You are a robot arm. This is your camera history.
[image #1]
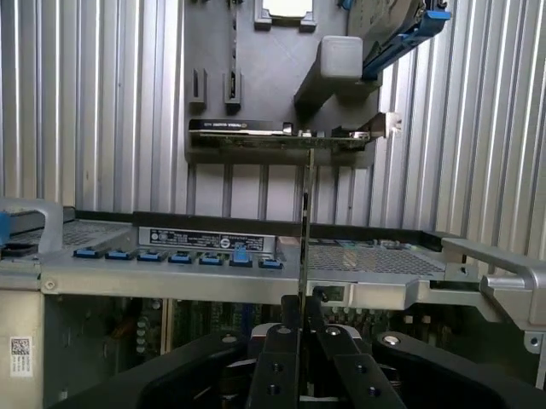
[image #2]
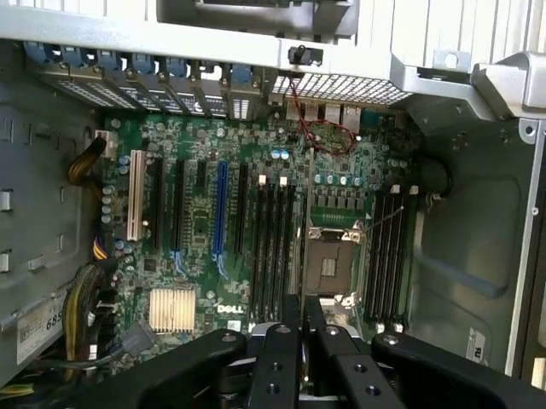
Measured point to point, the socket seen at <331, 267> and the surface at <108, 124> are 26.5cm apart.
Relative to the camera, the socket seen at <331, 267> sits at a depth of 35.3cm.
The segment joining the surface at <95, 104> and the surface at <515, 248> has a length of 35.2cm.
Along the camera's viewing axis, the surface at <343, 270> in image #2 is 35.5cm out.
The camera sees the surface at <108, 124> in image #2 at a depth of 32.4cm.
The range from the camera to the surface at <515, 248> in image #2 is 22.2cm.
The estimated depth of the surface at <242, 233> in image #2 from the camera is 34.3cm.
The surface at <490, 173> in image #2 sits 25.6cm from the camera.
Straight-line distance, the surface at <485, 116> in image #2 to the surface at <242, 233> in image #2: 22.7cm.
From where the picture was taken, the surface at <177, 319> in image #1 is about 36.0cm away.
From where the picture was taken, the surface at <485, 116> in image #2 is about 21.8cm away.
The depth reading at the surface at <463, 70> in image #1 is 37.8cm.
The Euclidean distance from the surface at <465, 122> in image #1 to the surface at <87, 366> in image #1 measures 45.1cm.
